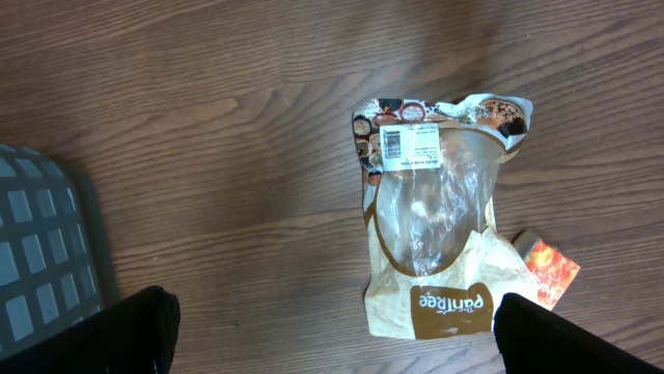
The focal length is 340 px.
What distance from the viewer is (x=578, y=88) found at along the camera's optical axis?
31.0 centimetres

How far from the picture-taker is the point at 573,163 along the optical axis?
0.32 m

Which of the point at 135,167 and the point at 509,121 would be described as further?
the point at 135,167

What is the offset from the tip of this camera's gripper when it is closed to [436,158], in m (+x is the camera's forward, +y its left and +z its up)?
(0.182, -0.086, 0.058)

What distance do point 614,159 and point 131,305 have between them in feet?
1.30

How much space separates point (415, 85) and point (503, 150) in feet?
0.32

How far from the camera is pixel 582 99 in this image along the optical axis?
310 mm

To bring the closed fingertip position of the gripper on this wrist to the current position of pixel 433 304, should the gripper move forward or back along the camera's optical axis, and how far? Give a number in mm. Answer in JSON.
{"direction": "forward", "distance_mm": 188}

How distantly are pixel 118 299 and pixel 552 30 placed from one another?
1.603ft

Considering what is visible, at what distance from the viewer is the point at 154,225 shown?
0.33 metres

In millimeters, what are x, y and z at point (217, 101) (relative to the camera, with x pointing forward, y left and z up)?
(318, 110, 82)

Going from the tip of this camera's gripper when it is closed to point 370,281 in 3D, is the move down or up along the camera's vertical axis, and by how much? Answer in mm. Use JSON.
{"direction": "down", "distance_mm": 56}

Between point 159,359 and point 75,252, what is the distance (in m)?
0.24

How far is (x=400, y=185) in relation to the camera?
0.964 ft

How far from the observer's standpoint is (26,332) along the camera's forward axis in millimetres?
213

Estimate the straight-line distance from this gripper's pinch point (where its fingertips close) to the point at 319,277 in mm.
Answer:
240

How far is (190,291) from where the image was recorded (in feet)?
1.09

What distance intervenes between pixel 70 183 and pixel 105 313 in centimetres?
27.4

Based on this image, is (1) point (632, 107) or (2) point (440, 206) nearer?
(2) point (440, 206)

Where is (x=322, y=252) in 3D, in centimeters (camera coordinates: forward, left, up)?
(32.7, 1.1, -6.3)

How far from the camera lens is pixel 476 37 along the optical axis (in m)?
0.31

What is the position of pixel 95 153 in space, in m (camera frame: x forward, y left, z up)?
(0.325, 0.231, 0.034)

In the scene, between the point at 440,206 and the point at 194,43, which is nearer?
the point at 440,206

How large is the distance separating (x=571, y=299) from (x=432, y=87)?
0.25 m

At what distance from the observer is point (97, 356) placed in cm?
6.7
